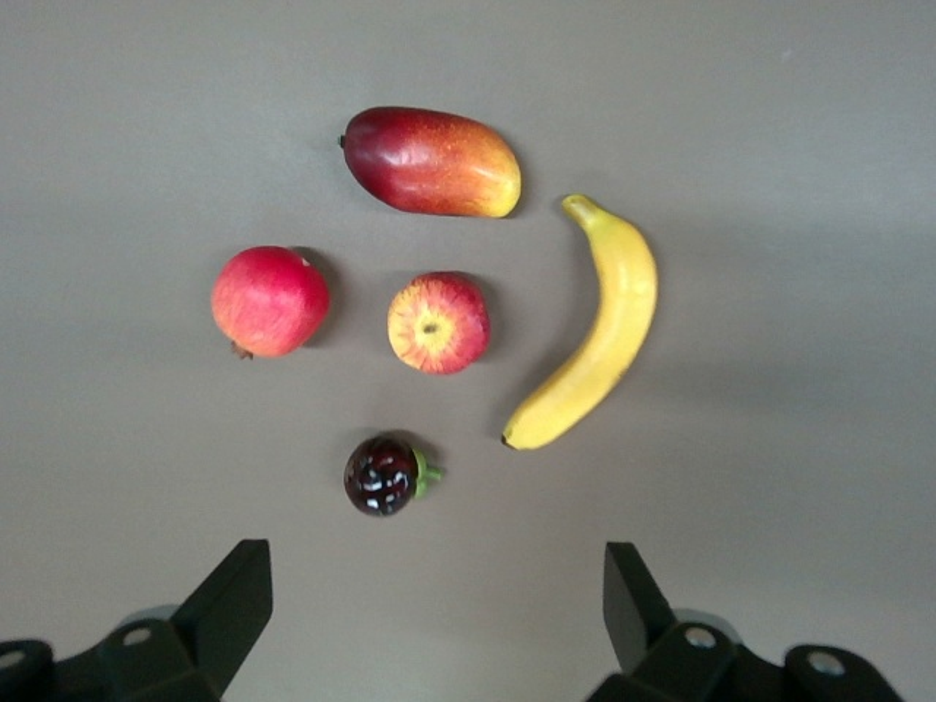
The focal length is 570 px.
To come in line with the gripper, the banana at pixel (582, 380) has to travel across the image to the left.
As seen in the photo, from the apple at pixel (436, 318) the gripper is off to the right.
The vertical direction in the image that takes the gripper toward the apple at pixel (436, 318) is up.
